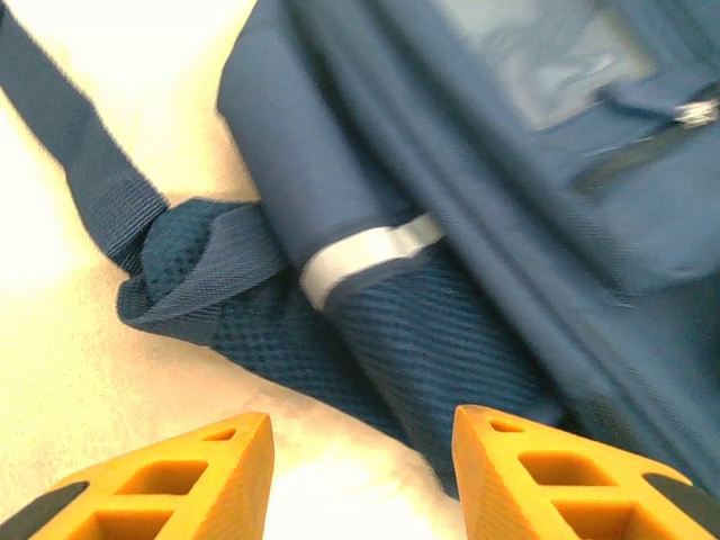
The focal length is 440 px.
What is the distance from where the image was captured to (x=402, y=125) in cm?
12.6

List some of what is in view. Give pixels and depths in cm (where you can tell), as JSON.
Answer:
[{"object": "mesh side pocket", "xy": [416, 338]}, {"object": "loose strap", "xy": [79, 169], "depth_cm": 15.2}]

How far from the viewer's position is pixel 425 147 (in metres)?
0.12

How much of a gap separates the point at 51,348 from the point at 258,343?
6.9cm

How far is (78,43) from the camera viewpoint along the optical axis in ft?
0.57

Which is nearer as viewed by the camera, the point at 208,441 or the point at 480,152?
the point at 208,441

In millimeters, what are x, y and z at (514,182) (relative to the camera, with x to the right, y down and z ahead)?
(45, -25, 125)

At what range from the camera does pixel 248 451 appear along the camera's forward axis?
7.6cm

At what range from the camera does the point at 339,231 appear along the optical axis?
11.7cm

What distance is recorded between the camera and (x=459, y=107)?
0.413 feet

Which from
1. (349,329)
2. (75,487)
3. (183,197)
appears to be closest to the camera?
(75,487)

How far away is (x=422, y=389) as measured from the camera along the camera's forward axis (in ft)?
0.38

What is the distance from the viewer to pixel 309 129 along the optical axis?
0.12 meters

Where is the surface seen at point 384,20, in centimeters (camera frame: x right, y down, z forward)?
(0.8, -7.3, 12.9)

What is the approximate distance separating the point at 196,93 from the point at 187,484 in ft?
0.52

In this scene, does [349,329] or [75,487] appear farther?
[349,329]

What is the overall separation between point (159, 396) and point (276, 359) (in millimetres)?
44

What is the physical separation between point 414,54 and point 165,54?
0.12 meters
